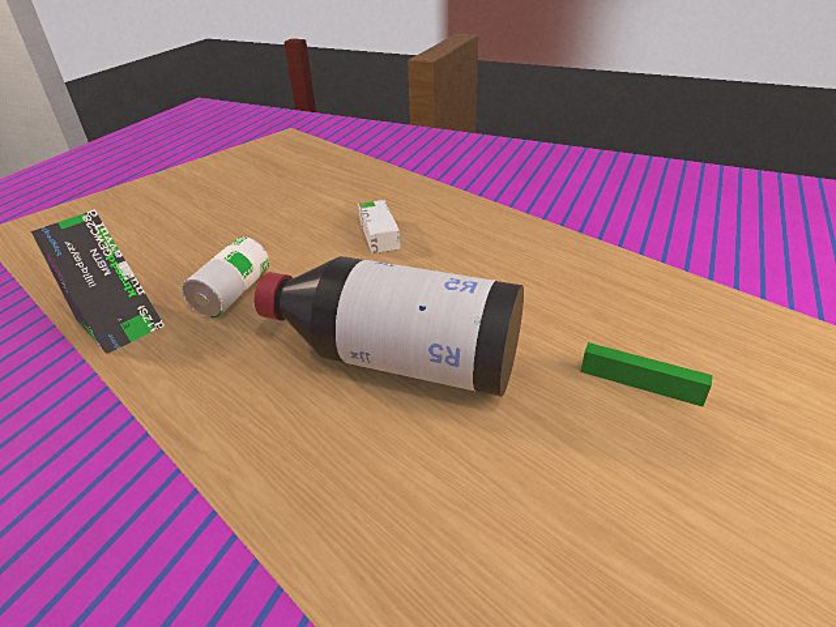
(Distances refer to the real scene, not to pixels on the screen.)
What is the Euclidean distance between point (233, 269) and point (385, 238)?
about 12.5 cm
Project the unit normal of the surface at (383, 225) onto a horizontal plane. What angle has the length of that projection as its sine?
about 1°
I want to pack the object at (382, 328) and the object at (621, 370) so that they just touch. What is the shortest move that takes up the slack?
about 4.0 cm
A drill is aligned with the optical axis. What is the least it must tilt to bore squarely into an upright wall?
about 38°
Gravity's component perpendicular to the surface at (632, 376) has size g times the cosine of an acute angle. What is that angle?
about 90°
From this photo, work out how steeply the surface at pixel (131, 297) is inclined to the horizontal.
about 53°
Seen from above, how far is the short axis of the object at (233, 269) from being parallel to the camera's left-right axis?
about 21°
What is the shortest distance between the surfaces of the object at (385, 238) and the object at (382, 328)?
about 8.6 cm
